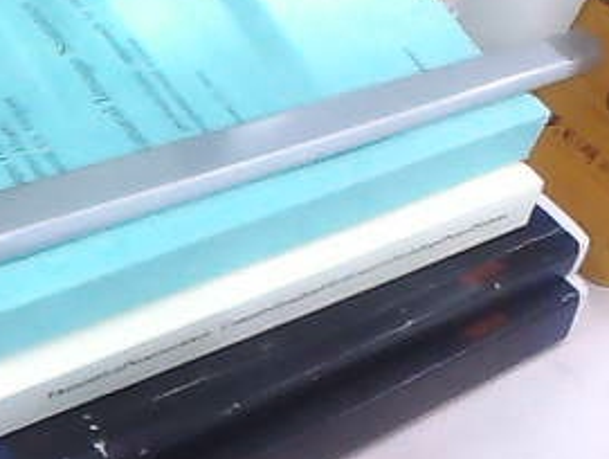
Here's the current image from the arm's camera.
The straight-line distance between the silver monitor stand at (115, 208) and the point at (239, 129) is 6 cm.
In this image, the depth of the silver monitor stand at (115, 208) is roughly 29 cm.
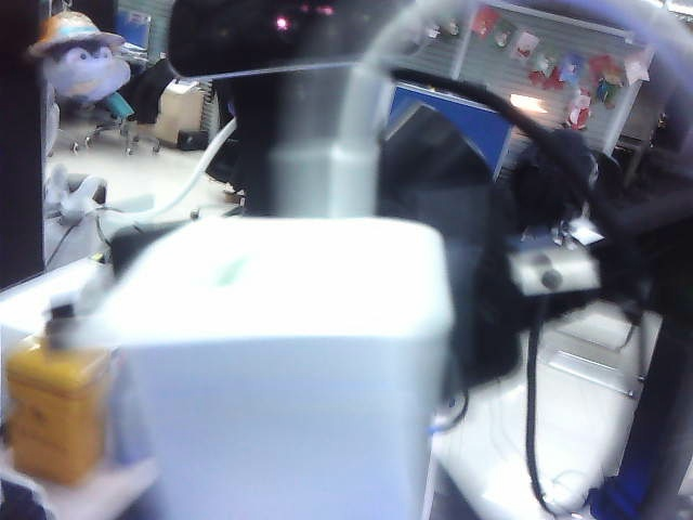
The straight-line distance between the point at (184, 147) and the point at (27, 31) is 393 cm.
In this image, the depth of the point at (559, 72) is roughly 424 cm.
